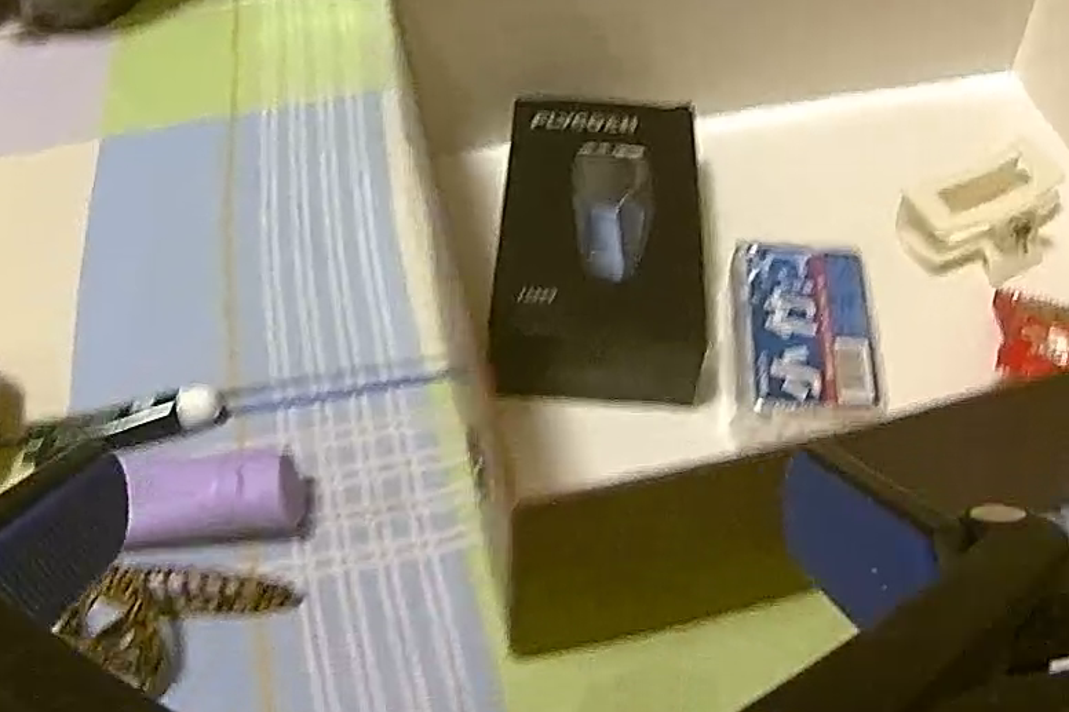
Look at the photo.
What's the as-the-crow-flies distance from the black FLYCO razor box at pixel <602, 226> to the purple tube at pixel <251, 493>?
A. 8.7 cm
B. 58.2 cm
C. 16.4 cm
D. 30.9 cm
C.
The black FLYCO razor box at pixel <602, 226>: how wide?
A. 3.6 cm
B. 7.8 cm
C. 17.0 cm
B.
